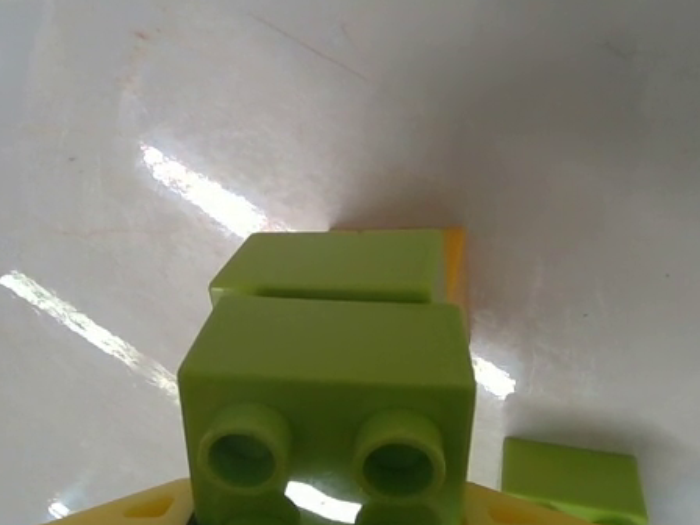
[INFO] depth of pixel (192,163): 14.4 cm
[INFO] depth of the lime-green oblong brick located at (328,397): 6.6 cm
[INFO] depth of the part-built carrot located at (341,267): 8.7 cm
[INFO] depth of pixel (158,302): 16.6 cm
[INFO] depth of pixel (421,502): 6.9 cm
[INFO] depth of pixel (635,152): 12.1 cm
